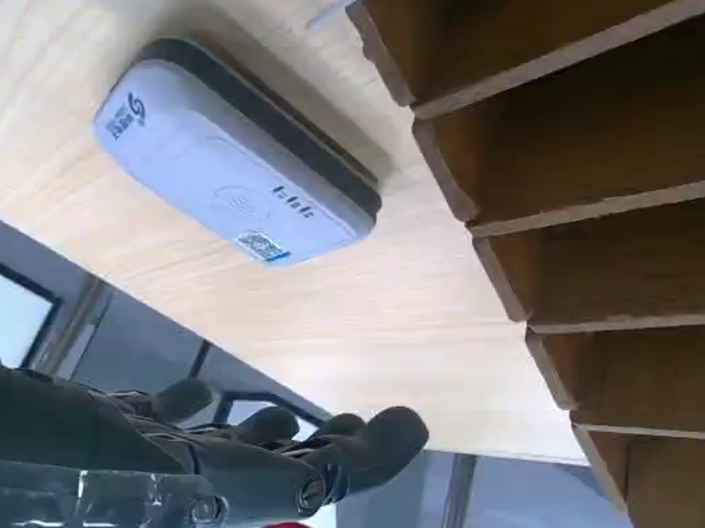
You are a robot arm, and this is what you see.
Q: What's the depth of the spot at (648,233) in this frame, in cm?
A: Approximately 12.2 cm.
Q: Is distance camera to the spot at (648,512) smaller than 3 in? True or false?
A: False.
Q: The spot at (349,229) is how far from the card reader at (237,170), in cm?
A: Approximately 5.7 cm.
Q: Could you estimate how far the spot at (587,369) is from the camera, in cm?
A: Approximately 13.7 cm.
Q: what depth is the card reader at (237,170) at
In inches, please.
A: Approximately 9.7 in.
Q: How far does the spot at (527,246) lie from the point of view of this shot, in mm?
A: Approximately 129 mm.
